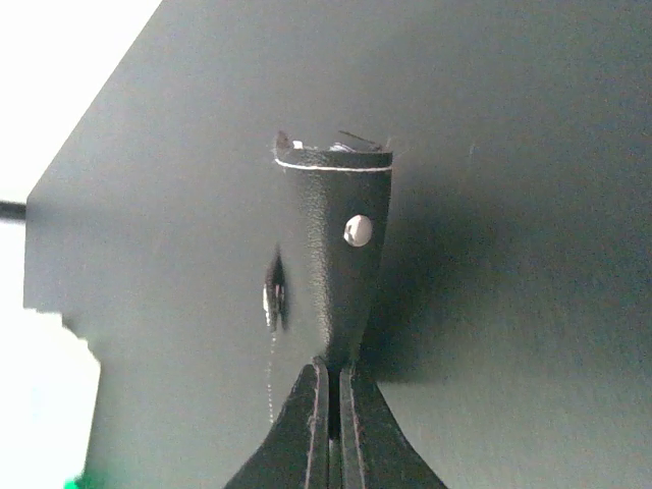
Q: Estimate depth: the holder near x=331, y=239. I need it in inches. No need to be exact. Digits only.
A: 3
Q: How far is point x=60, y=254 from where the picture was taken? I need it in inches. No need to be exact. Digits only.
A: 19
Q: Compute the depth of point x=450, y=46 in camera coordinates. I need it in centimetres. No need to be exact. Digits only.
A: 15
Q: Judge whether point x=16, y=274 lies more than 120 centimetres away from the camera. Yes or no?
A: no
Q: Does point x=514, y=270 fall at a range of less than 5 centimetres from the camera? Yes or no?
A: no
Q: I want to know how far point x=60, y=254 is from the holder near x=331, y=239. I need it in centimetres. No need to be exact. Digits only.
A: 51
